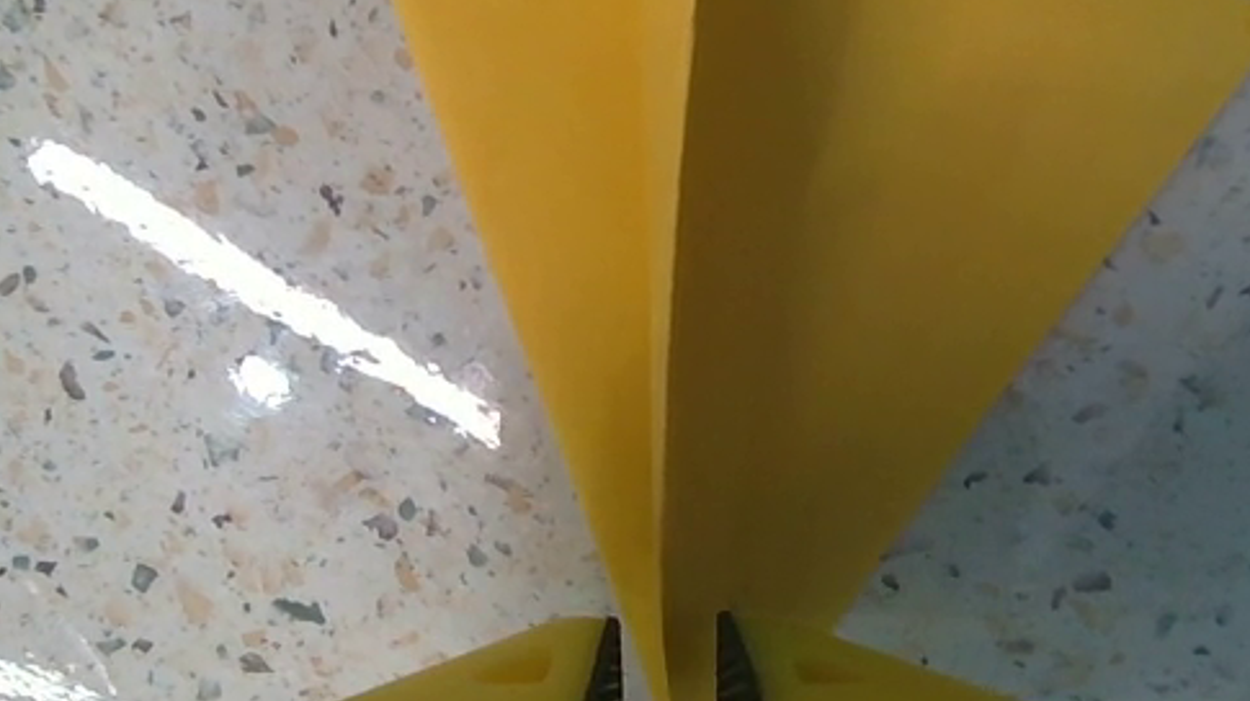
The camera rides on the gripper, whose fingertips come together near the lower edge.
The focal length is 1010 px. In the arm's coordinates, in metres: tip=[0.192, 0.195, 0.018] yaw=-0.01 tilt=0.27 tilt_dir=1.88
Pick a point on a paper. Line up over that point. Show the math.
Paper: at (810, 83)
Where the gripper would land: (678, 616)
Offset right in the picture ≈ 0.012 m
Offset up in the picture ≈ 0.053 m
Picture right, in the arm's axes = (cos(yaw), sin(yaw)) = (cos(-0.01), sin(-0.01)) = (1.000, -0.010)
Picture up, in the arm's axes = (-sin(yaw), cos(yaw)) = (0.010, 1.000)
Move = offset right · picture right + offset up · picture up = 0.012 · (1.000, -0.010) + 0.053 · (0.010, 1.000) = (0.013, 0.053) m
Goal = tip + move = (0.192, 0.195) + (0.013, 0.053) = (0.205, 0.248) m
Distance to move = √(0.013² + 0.053²) = 0.055 m
Lined up before moving (within 0.02 m)? 0.055 ≥ 0.02, so no
